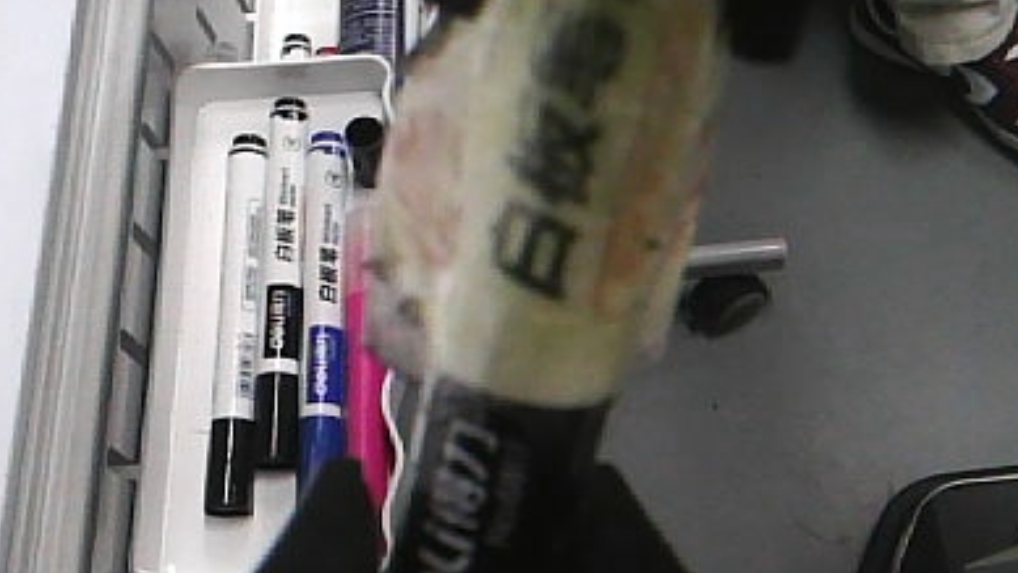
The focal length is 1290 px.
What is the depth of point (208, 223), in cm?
47.3
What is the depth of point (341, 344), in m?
0.448
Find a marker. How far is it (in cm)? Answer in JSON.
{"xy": [226, 498], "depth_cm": 42.9}
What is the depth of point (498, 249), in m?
0.090
